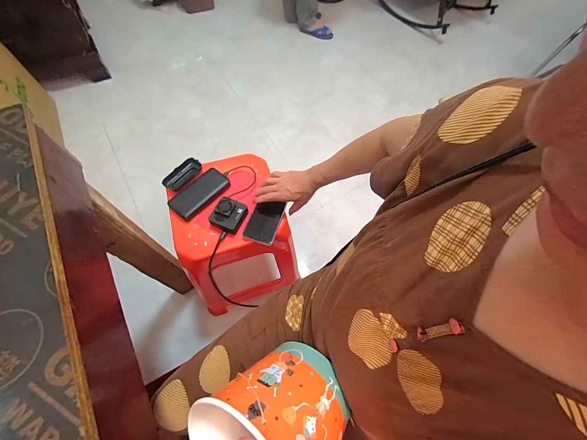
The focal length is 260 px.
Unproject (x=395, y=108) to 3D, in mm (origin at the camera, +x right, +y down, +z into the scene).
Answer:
(701, -768, 1756)

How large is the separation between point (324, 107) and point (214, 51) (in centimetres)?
88.9

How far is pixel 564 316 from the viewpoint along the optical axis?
0.145 meters

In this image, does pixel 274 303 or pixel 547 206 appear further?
pixel 274 303

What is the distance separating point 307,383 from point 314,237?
896 millimetres

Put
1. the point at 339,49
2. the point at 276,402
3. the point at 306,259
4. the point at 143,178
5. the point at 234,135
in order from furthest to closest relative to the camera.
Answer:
the point at 339,49
the point at 234,135
the point at 143,178
the point at 306,259
the point at 276,402

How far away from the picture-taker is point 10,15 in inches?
42.19

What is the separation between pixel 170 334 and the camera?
887mm

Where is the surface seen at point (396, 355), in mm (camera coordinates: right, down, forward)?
(96, 127, 239)

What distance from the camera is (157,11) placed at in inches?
70.99

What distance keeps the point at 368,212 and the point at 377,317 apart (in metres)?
1.003

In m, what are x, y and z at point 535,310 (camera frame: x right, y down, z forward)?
(0.148, 0.055, 0.155)

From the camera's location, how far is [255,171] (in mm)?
732

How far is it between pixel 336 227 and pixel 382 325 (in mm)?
954

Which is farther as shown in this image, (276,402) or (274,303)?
(274,303)

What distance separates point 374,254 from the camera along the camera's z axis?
0.878 feet

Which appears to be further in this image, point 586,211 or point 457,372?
point 457,372

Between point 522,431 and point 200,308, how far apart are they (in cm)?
98.4

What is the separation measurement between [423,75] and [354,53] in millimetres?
534

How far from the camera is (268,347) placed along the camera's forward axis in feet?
1.292

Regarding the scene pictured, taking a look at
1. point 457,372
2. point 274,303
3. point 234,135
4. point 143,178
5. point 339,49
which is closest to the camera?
point 457,372

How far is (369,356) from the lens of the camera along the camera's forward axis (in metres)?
0.262

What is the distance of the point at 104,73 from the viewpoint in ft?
4.949
